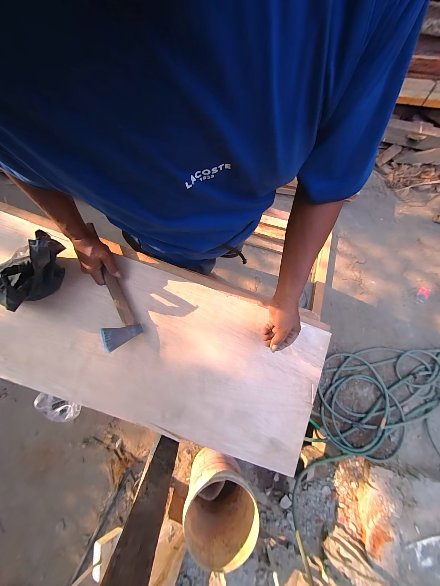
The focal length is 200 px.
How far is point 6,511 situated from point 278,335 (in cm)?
179.4

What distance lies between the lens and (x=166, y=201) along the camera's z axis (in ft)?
0.820

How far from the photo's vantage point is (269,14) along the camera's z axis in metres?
0.137

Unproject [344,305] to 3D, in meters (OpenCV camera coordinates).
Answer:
(0.838, 0.084, 1.376)

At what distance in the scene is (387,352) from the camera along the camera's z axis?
1.298 meters

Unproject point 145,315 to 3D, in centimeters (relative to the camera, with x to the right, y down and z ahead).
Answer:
(-20.8, 6.4, 57.2)

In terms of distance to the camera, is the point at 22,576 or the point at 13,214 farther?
the point at 22,576

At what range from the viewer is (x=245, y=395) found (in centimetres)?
56.3

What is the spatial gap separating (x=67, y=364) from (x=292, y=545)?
1441 mm

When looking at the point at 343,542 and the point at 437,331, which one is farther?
the point at 437,331

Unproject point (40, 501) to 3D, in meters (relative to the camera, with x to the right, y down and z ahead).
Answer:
(-0.965, 1.124, 1.096)

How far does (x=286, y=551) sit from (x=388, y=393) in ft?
3.272

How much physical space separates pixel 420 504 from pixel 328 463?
1.333ft

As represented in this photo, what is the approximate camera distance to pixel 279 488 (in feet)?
3.740

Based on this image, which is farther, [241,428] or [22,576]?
[22,576]

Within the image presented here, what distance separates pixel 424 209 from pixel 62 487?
2981 mm

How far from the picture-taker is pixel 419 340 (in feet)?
4.327

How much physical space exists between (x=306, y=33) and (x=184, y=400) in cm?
65.3

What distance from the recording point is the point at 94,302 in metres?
0.572

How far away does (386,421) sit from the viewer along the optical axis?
46.44 inches

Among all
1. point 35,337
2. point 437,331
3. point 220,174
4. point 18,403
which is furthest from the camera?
point 437,331

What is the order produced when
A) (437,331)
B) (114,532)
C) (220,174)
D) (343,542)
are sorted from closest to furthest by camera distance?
(220,174), (114,532), (343,542), (437,331)

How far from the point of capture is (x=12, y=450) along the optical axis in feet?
3.689
